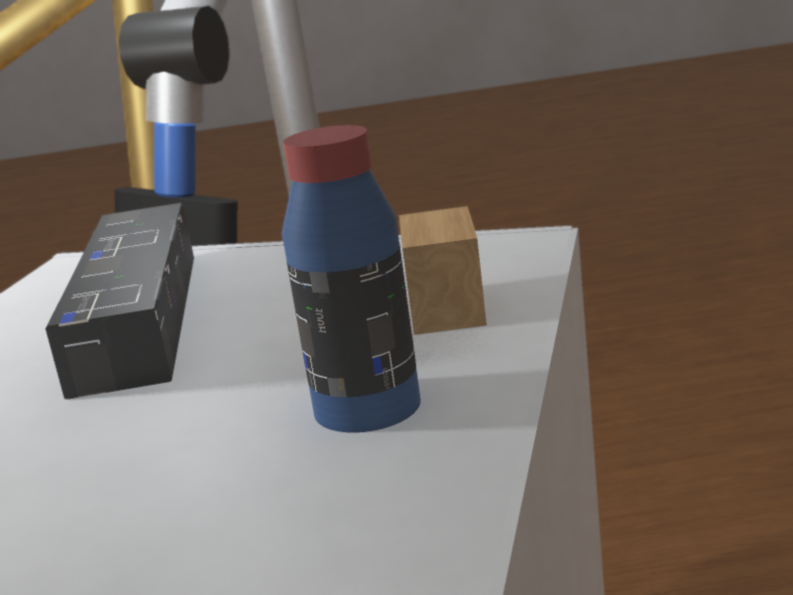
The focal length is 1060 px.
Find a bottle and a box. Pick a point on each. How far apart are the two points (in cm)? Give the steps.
Bottle: at (348, 284), depth ≈ 37.6 cm
Box: at (124, 303), depth ≈ 46.1 cm
Gap in the image plane ≈ 10.1 cm
Depth gap = 46.1 - 37.6 = 8.5 cm
Straight-line distance = √(gap in the image plane² + depth gap²) = √(10.1² + 8.5²) = 13.2 cm
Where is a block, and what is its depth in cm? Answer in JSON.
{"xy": [442, 271], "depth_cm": 46.6}
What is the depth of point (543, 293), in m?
0.503
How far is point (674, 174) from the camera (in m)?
2.657
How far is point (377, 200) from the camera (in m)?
0.379
